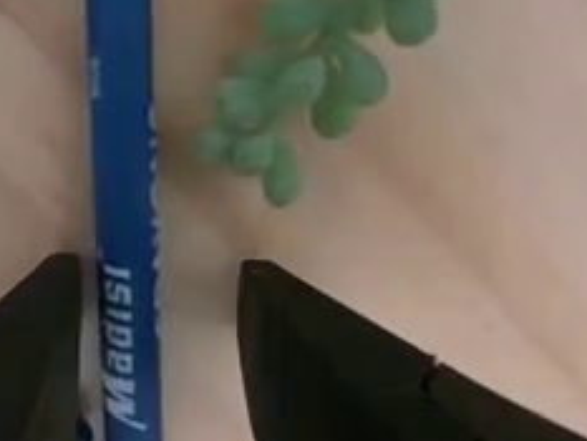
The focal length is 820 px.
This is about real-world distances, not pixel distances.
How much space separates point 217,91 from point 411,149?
1.05 inches

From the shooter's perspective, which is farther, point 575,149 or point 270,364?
point 575,149

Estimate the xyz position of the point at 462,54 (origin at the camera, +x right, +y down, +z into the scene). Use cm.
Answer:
(2.0, -2.1, 10.9)

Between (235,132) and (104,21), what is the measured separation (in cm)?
2.3

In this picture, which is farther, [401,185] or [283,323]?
[401,185]

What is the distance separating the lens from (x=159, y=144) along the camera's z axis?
0.103m

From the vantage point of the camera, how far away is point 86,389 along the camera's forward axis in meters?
0.109

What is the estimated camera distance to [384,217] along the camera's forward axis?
0.375 feet

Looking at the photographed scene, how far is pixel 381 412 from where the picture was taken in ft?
0.238

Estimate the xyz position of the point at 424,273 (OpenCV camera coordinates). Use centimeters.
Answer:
(1.7, 0.7, 11.8)

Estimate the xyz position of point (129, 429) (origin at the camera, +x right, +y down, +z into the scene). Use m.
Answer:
(-0.021, 0.027, 0.106)

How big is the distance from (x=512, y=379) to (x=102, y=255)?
0.062 meters

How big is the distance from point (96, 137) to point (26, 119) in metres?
0.010

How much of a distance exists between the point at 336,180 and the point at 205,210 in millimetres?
17

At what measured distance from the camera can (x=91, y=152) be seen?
96 millimetres

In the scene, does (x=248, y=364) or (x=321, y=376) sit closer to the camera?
(x=321, y=376)

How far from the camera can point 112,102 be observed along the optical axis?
0.093 m

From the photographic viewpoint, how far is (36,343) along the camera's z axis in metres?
0.076

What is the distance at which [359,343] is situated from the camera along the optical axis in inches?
3.34

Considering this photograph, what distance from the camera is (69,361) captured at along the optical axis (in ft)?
0.285

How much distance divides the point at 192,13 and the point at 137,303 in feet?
0.119
